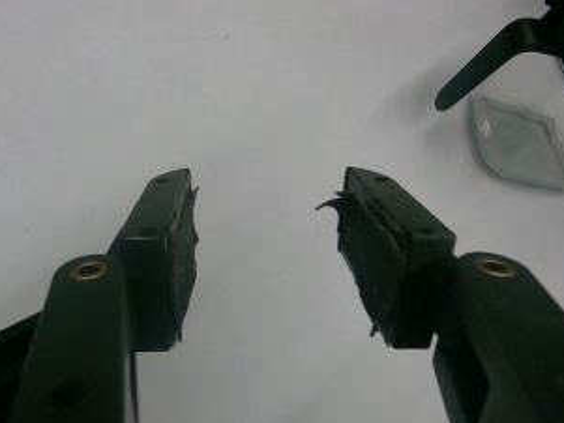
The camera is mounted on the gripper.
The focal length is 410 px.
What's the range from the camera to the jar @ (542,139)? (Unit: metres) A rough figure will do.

~0.29 metres

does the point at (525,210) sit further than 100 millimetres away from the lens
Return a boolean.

true

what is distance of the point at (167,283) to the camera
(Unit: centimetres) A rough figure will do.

~8 centimetres

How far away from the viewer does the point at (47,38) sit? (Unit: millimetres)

~225 millimetres

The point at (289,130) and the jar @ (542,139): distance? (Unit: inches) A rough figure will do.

~7 inches

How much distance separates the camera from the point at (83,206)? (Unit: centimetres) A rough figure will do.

~18 centimetres

